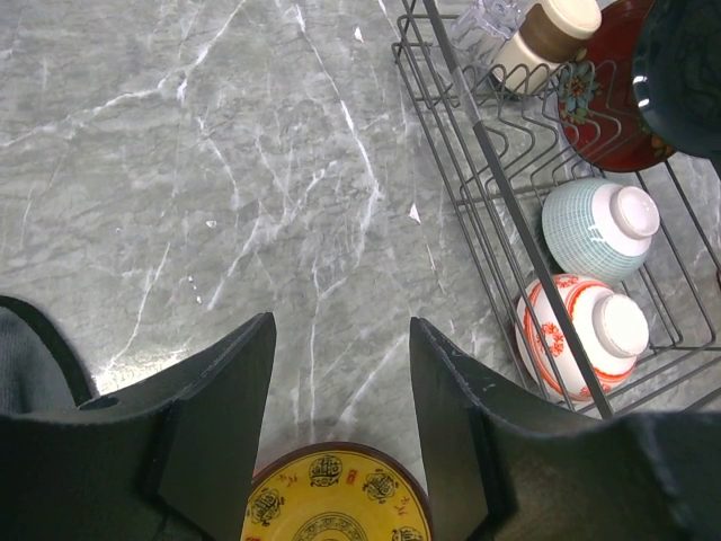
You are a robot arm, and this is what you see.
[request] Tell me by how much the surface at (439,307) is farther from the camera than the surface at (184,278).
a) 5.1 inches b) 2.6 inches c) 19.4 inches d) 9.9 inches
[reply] b)
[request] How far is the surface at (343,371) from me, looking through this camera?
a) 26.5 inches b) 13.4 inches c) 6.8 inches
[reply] b)
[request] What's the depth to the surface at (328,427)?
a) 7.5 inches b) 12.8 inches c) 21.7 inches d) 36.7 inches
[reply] b)
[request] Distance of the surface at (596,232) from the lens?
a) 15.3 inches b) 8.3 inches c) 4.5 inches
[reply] a)
